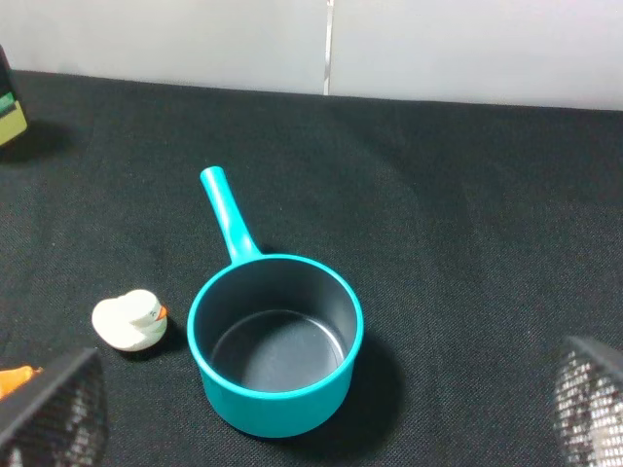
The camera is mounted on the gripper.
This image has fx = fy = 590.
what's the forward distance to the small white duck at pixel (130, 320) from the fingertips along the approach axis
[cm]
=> 25.8
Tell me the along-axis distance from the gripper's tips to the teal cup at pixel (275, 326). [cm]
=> 28.0
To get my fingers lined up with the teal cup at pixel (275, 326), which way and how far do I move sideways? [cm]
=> left by 2.2
